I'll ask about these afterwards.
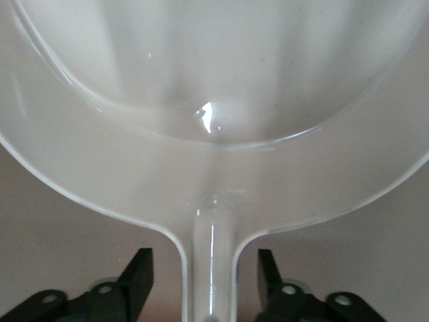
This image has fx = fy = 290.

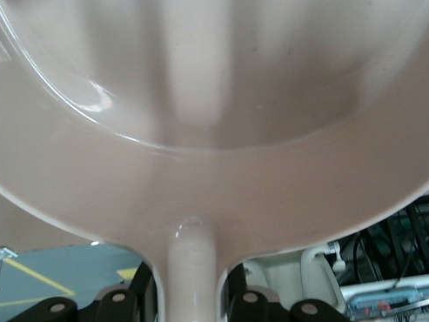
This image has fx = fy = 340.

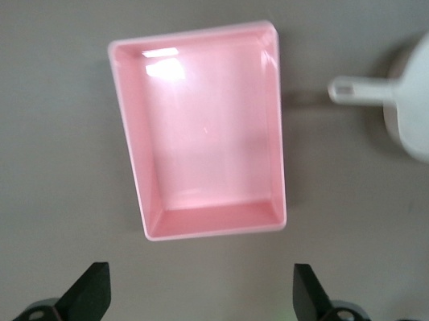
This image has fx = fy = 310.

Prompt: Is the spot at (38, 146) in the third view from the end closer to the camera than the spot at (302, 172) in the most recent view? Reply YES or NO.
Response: YES.

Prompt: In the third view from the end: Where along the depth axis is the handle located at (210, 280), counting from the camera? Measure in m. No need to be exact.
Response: Approx. 0.14 metres.

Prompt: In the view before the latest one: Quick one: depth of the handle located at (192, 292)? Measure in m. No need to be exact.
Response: Approx. 0.13 metres.

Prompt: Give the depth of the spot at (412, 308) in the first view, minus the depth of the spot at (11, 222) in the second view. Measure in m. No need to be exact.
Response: -0.33 metres.

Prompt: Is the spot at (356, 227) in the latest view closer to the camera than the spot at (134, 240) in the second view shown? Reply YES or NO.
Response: NO.

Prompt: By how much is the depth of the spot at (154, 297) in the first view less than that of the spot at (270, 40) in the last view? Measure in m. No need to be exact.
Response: 0.18 metres.

